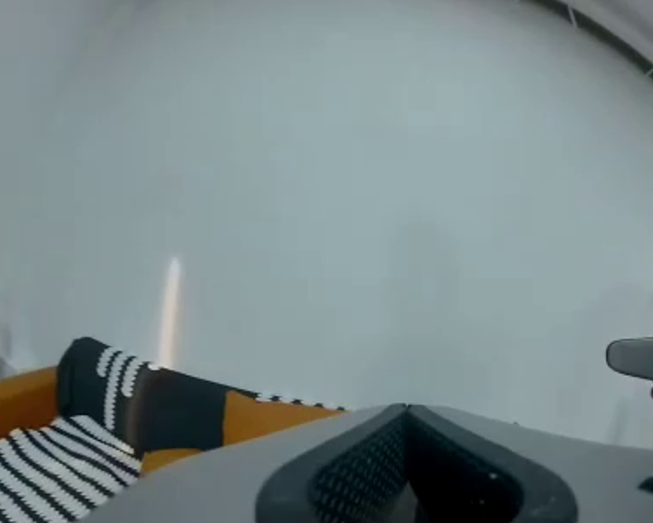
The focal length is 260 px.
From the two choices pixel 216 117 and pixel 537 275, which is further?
pixel 216 117

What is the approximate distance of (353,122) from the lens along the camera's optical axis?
0.878m

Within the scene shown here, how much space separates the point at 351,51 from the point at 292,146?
491mm

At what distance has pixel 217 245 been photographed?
34.47 inches

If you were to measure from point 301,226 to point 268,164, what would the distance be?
0.249 meters

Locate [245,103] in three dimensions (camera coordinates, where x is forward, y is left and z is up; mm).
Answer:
(934, 323, 578)

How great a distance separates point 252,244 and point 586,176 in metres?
1.346

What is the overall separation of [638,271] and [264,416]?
63.31 inches

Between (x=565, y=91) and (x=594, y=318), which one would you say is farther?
(x=565, y=91)

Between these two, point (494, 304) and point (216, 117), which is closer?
point (494, 304)

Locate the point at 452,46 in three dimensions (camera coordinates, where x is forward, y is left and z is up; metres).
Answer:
(0.875, -0.470, 0.957)

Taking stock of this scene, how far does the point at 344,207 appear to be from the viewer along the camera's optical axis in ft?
2.765

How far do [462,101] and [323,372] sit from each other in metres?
1.107

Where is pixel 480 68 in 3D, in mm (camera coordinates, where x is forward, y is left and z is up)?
(848, -586, 847)

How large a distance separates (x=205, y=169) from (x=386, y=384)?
0.940 meters

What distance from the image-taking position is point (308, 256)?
839 mm

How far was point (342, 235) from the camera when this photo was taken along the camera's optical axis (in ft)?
2.733

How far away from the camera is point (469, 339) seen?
2.420ft

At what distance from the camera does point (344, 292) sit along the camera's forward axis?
0.812m

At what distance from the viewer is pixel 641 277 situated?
637 millimetres

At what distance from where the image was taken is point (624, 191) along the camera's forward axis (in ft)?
2.272
